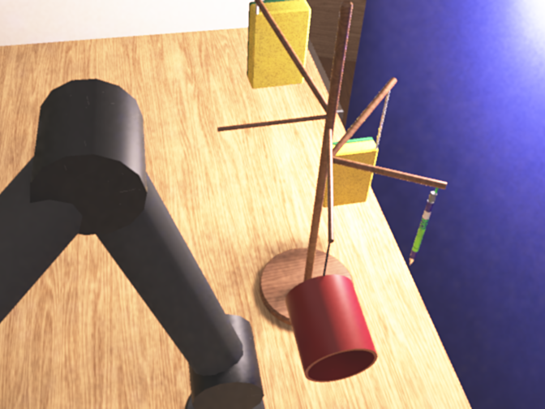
I need the actual distance from the surface at (139, 158) to the sponge near (268, 49), not the on-screen one. -> ~399 millimeters
please estimate depth for the sponge near (268, 49) -> ~750 millimeters
What depth would a depth sensor at the camera report for the pen near (422, 226)? -> ~705 millimeters
